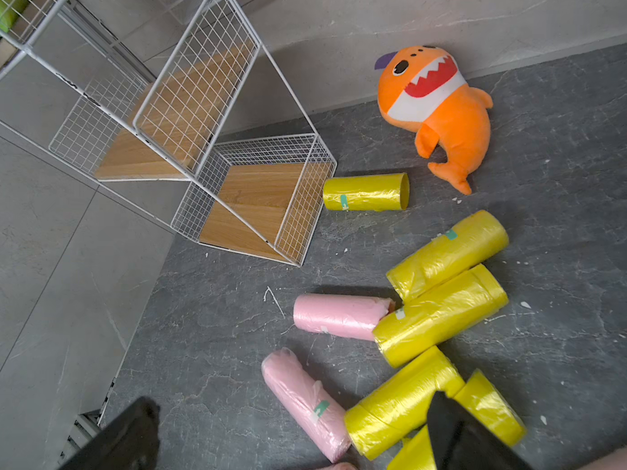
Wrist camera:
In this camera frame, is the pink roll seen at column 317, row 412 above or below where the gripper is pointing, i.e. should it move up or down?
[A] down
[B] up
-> [A]
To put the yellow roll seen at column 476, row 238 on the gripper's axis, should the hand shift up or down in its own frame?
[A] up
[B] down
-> [B]
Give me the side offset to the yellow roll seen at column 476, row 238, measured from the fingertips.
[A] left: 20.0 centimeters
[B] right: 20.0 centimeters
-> [B]
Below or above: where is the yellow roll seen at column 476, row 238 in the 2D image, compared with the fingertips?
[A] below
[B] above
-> [B]
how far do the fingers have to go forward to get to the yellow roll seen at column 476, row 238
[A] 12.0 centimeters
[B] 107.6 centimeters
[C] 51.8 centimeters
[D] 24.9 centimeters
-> [D]
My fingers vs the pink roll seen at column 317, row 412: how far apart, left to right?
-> Right: 1.8 centimeters
